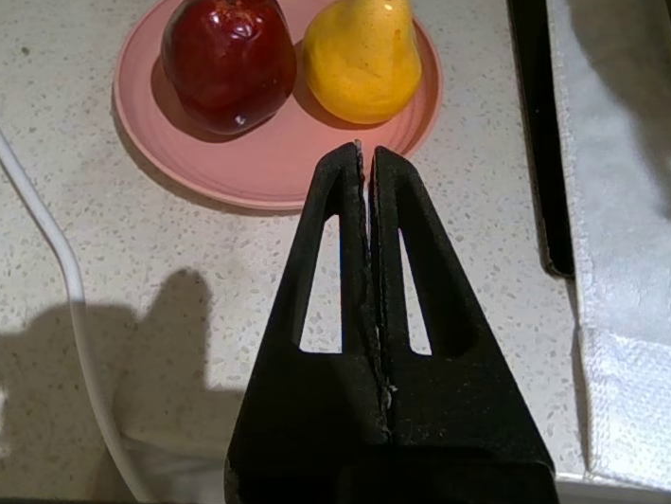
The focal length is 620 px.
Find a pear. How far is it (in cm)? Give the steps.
Position in the image: (361, 53)
Edges: (303, 53), (416, 47)
Apparent size = sqrt((416 - 303)^2 + (53 - 47)^2) = 113 px
True size: about 6.2 cm
Depth = focal length * true size / apparent size = 620 * 6.2 / 113 = 34.0 cm
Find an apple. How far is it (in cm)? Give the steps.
Position in the image: (227, 44)
Edges: (172, 84), (285, 21)
Apparent size = sqrt((285 - 172)^2 + (84 - 21)^2) = 129 px
True size: about 6.8 cm
Depth = focal length * true size / apparent size = 620 * 6.8 / 129 = 32.7 cm
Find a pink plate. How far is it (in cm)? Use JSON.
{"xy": [248, 170], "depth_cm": 34.4}
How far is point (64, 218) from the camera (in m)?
0.327
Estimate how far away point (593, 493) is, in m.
0.273
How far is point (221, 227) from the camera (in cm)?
32.8
